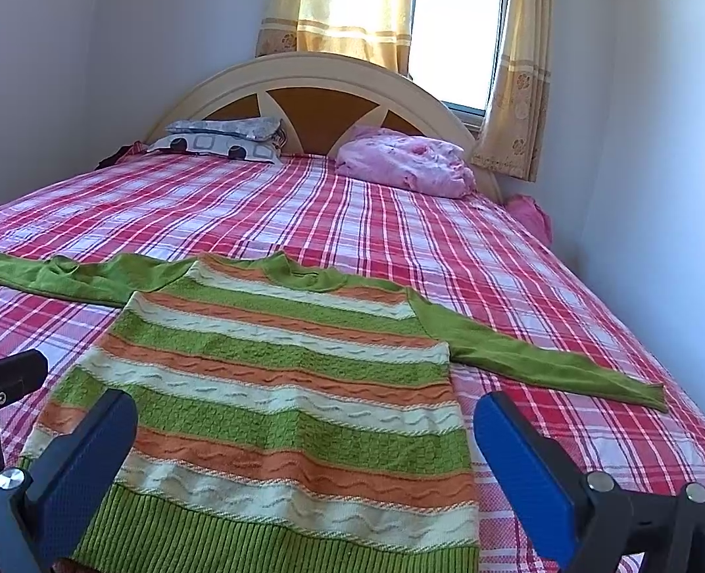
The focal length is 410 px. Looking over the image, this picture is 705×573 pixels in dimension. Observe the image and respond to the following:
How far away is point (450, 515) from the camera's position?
0.29 metres

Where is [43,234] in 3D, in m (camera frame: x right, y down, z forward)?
(-0.629, -0.104, 0.647)

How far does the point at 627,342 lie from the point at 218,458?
32.02 inches

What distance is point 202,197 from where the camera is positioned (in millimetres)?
1045

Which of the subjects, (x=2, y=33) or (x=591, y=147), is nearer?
(x=2, y=33)

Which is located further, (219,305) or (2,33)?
(2,33)

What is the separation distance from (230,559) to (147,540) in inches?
2.47

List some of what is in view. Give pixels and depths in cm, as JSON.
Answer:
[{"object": "sweater", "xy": [275, 348], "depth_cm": 48.6}]

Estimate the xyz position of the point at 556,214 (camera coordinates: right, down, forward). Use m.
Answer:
(1.246, -0.417, 2.198)

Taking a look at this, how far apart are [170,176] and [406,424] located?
1179mm

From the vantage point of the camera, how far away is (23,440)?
0.857 ft

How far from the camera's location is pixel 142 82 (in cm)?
184.4

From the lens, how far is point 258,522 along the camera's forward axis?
0.865 ft

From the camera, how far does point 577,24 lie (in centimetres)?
173.0

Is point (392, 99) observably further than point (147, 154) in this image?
Yes

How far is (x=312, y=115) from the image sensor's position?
1.93 metres

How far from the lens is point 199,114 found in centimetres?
189.8

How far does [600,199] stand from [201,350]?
7.535 feet
